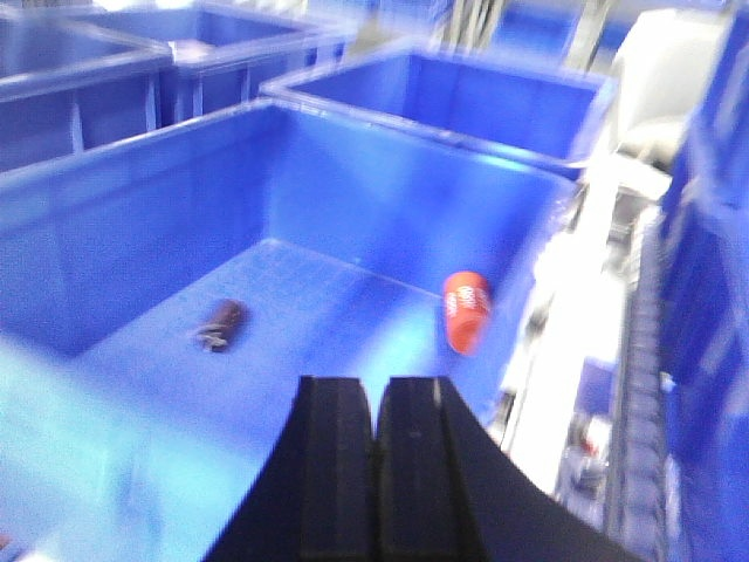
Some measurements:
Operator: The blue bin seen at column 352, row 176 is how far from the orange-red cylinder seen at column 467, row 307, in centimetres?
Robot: 18.0cm
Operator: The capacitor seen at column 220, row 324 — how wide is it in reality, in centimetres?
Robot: 2.5cm
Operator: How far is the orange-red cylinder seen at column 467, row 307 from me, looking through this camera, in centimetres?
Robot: 52.3cm
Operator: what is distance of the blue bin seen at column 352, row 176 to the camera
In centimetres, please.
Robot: 59.0cm
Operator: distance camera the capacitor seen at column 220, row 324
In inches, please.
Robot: 19.5in
